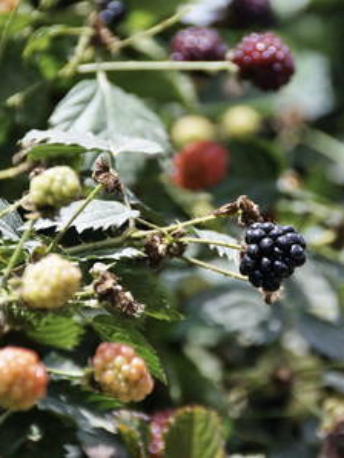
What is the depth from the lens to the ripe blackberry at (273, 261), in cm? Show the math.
Edges: (271, 222), (271, 292)
Actual size parallel to the image plane: about 2.2 cm
Apparent size = 292 - 222 = 70 px
Focal length: about 5710 px
Depth = focal length * actual size / apparent size = 5710 * 2.2 / 70 = 179.5 cm
